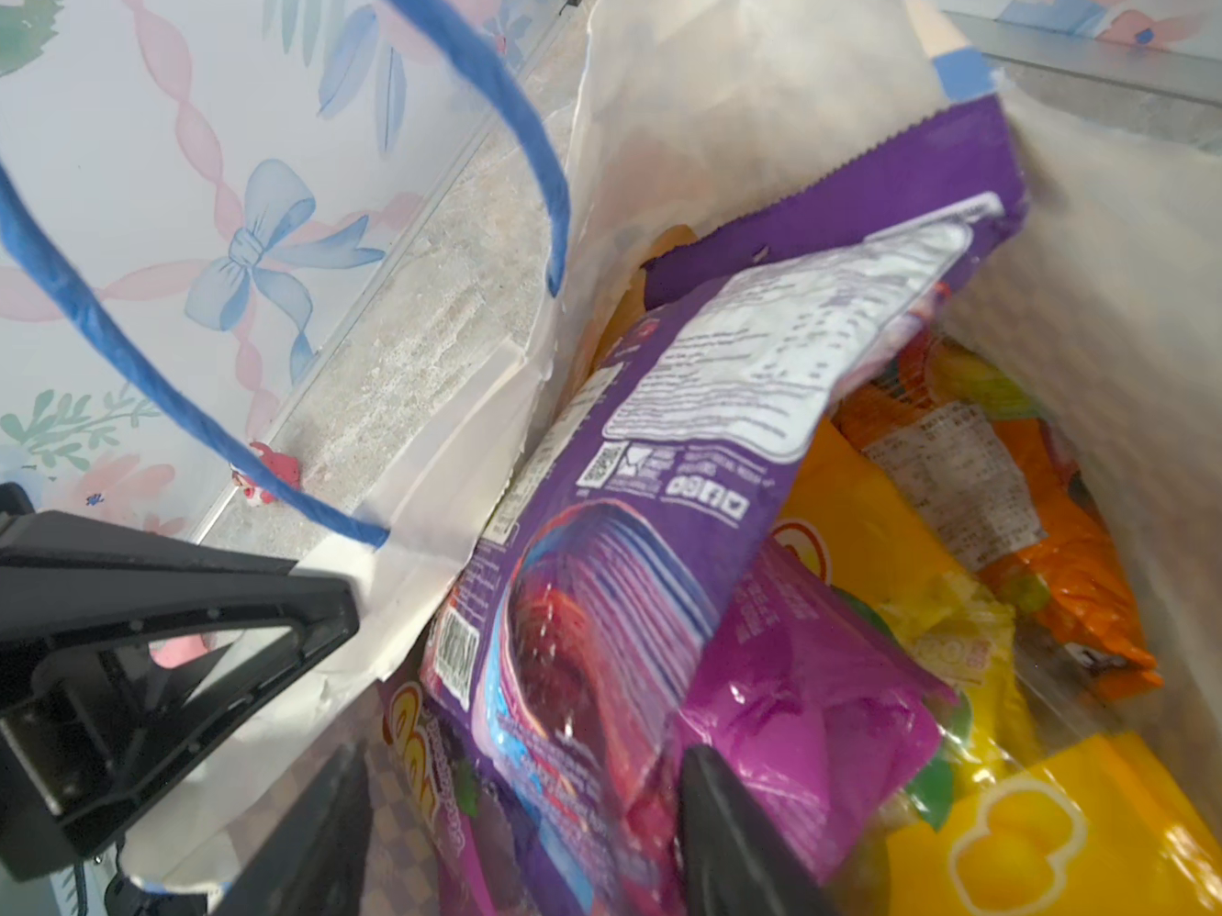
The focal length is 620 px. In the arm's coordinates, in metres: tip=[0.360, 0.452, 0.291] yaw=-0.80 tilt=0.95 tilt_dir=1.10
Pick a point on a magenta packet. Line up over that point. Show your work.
Magenta packet: pixel (805, 696)
Where the gripper would land: (566, 769)
Error right in the image ~ 0.042 m
Error up in the image ~ 0.011 m
Image right, in the arm's axes = (cos(yaw), sin(yaw)) = (cos(-0.80), sin(-0.80)) = (0.697, -0.717)
Image up, in the arm's axes = (-sin(yaw), cos(yaw)) = (0.717, 0.697)
Move = error right * image right + error up * image up = 0.042 * (0.697, -0.717) + 0.011 * (0.717, 0.697) = (0.037, -0.022) m
Target = tip + move = (0.360, 0.452) + (0.037, -0.022) = (0.397, 0.430) m
Distance to move = sqrt(0.037**2 + (-0.022)**2) = 0.043 m
Lined up before moving (within 0.02 m)? 0.043 >= 0.02, so no
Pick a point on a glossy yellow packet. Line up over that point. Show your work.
Glossy yellow packet: pixel (1071, 850)
Where the gripper would land: (566, 769)
Error right in the image ~ 0.096 m
Error up in the image ~ -0.021 m
Image right, in the arm's axes = (cos(yaw), sin(yaw)) = (cos(-0.80), sin(-0.80)) = (0.697, -0.717)
Image up, in the arm's axes = (-sin(yaw), cos(yaw)) = (0.717, 0.697)
Move = error right * image right + error up * image up = 0.096 * (0.697, -0.717) + (-0.021) * (0.717, 0.697) = (0.052, -0.083) m
Target = tip + move = (0.360, 0.452) + (0.052, -0.083) = (0.412, 0.369) m
Distance to move = sqrt(0.052**2 + (-0.083)**2) = 0.098 m
Lined up before moving (within 0.02 m)? 0.098 >= 0.02, so no
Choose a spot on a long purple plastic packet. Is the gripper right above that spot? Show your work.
Long purple plastic packet: pixel (642, 466)
Where the gripper would land: (566, 769)
Error right in the image ~ 0.018 m
Error up in the image ~ 0.052 m
Image right, in the arm's axes = (cos(yaw), sin(yaw)) = (cos(-0.80), sin(-0.80)) = (0.697, -0.717)
Image up, in the arm's axes = (-sin(yaw), cos(yaw)) = (0.717, 0.697)
Move = error right * image right + error up * image up = 0.018 * (0.697, -0.717) + 0.052 * (0.717, 0.697) = (0.050, 0.023) m
Target = tip + move = (0.360, 0.452) + (0.050, 0.023) = (0.410, 0.475) m
Distance to move = sqrt(0.050**2 + 0.023**2) = 0.055 m
Lined up (within 0.02 m)? 0.055 >= 0.02, so no
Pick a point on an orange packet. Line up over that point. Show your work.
Orange packet: pixel (1053, 544)
Where the gripper would land: (566, 769)
Error right in the image ~ 0.121 m
Error up in the image ~ 0.054 m
Image right, in the arm's axes = (cos(yaw), sin(yaw)) = (cos(-0.80), sin(-0.80)) = (0.697, -0.717)
Image up, in the arm's axes = (-sin(yaw), cos(yaw)) = (0.717, 0.697)
Move = error right * image right + error up * image up = 0.121 * (0.697, -0.717) + 0.054 * (0.717, 0.697) = (0.123, -0.049) m
Target = tip + move = (0.360, 0.452) + (0.123, -0.049) = (0.483, 0.403) m
Distance to move = sqrt(0.123**2 + (-0.049)**2) = 0.132 m
Lined up before moving (within 0.02 m)? 0.132 >= 0.02, so no
